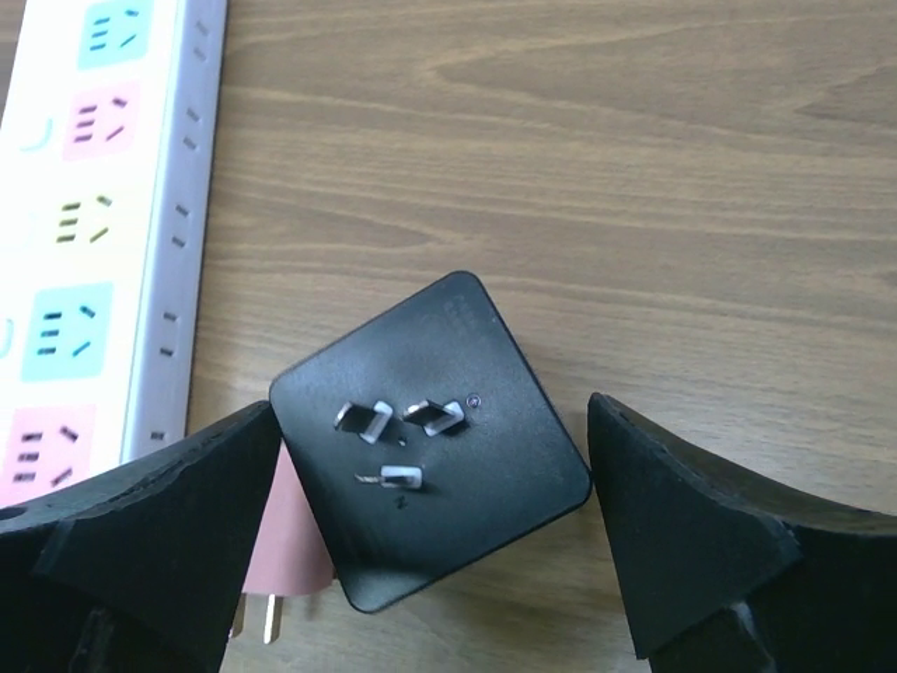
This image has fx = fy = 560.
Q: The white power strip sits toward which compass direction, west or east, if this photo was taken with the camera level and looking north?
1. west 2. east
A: 1.
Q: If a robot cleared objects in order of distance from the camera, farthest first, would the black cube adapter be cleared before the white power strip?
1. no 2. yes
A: 1.
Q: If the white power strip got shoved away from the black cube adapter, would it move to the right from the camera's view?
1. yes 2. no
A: 2.
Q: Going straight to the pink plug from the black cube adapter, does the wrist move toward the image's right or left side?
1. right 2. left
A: 2.
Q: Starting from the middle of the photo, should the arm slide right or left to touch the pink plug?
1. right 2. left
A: 2.
